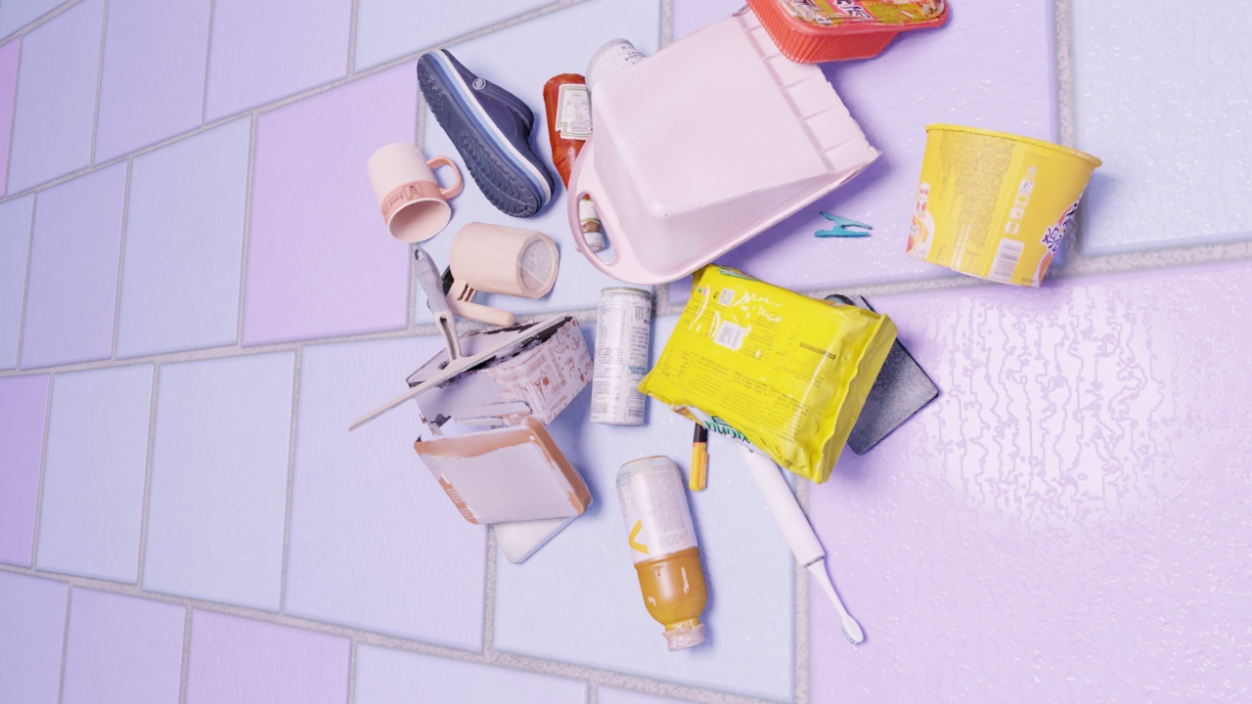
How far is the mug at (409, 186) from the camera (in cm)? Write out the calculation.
Opposite edges: (412, 144), (412, 243)
Actual size across the line of sight ≈ 13.1 cm
Size in pixels = 243 - 144 = 99 px
Focal length ≈ 900 px
Distance from the camera = focal length * actual size / size in pixels = 900 * 13.1 / 99 = 119.1 cm
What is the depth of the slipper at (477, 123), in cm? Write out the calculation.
Opposite edges: (436, 49), (537, 212)
Actual size across the line of sight ≈ 23.5 cm
Size in pixels = sqrt((537 - 436)^2 + (212 - 49)^2) = 192 px
Distance from the camera = focal length * actual size / size in pixels = 900 * 23.5 / 192 = 110.2 cm
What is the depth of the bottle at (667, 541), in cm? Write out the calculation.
Opposite edges: (642, 458), (688, 648)
Actual size across the line of sight ≈ 19.7 cm
Size in pixels = sqrt((688 - 642)^2 + (648 - 458)^2) = 195 px
Distance from the camera = focal length * actual size / size in pixels = 900 * 19.7 / 195 = 90.9 cm
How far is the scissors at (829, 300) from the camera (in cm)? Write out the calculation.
Opposite edges: (850, 299), (753, 452)
Actual size across the line of sight ≈ 17.4 cm
Size in pixels = sqrt((850 - 753)^2 + (452 - 299)^2) = 181 px
Distance from the camera = focal length * actual size / size in pixels = 900 * 17.4 / 181 = 86.5 cm
